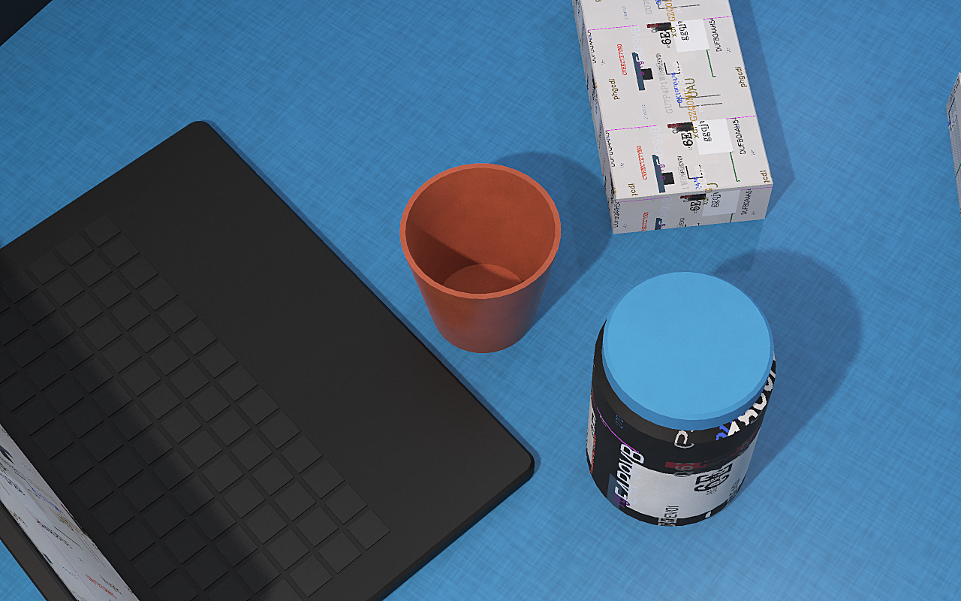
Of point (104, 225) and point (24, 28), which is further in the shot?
point (24, 28)

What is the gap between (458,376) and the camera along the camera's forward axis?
855 mm

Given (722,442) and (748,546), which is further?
(748,546)

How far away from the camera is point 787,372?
2.793 feet

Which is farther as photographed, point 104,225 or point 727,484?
point 104,225

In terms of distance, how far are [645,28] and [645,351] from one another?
28.4 cm

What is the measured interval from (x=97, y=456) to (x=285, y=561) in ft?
0.394

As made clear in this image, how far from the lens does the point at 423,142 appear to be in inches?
36.85

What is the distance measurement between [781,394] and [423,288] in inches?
8.15

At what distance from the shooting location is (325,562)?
78.9 cm

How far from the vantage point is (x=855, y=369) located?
0.851m

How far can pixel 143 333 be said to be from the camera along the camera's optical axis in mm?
858

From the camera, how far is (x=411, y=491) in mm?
807

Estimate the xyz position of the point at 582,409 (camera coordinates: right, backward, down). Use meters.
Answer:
(0.056, -0.843, 0.059)

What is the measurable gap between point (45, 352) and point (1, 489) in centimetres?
22.5

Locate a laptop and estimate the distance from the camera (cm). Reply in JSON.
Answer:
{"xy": [222, 402], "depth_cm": 83.5}

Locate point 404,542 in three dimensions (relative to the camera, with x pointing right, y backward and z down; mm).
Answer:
(-39, -793, 124)

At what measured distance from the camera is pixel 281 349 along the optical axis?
852 mm
